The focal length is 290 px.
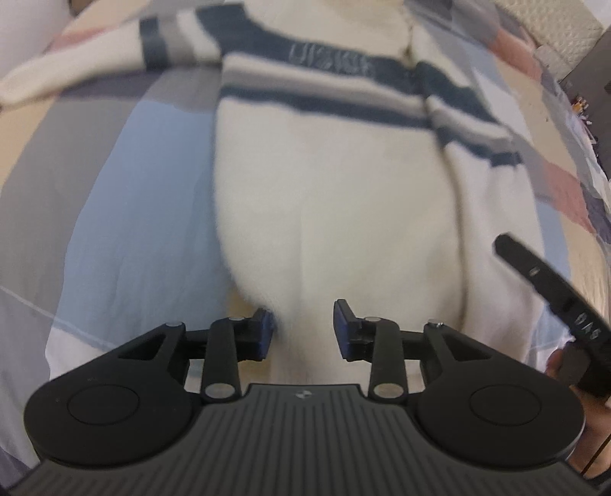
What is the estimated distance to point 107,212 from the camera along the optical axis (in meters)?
0.232

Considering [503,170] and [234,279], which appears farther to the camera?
[503,170]

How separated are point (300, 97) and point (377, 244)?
0.642 feet

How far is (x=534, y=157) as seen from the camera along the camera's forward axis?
46.6 centimetres

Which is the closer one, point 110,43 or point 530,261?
point 530,261

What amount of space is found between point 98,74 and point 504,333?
0.634 metres

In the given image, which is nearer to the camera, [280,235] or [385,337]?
[385,337]

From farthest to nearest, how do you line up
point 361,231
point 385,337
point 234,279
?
point 361,231
point 234,279
point 385,337

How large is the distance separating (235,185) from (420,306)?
0.711ft

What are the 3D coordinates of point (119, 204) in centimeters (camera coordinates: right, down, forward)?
(-18.5, -3.4, 23.8)

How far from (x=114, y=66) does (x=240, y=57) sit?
18.6 cm

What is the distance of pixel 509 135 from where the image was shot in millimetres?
387

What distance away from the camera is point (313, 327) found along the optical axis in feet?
0.756

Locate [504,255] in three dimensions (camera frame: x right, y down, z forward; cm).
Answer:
(15.2, 1.2, 18.1)

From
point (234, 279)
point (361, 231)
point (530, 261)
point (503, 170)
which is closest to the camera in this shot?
point (530, 261)

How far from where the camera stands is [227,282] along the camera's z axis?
0.785ft

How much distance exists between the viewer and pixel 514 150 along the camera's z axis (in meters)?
0.388

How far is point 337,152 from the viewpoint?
0.300 metres

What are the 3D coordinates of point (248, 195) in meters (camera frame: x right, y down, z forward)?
(-0.054, -0.041, 0.259)

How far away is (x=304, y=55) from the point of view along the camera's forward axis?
1.144 feet

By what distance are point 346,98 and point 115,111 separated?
0.297 meters

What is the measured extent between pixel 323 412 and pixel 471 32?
100.0cm

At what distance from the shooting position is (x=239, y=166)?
10.53 inches
